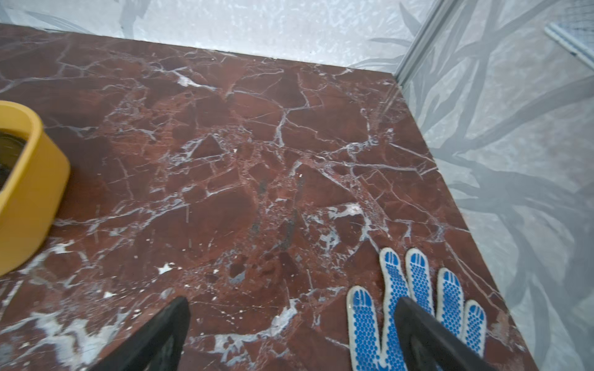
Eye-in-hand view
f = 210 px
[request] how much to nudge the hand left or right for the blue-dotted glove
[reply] right by 15.2 centimetres
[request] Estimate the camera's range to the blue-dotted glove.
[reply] 25.1 centimetres
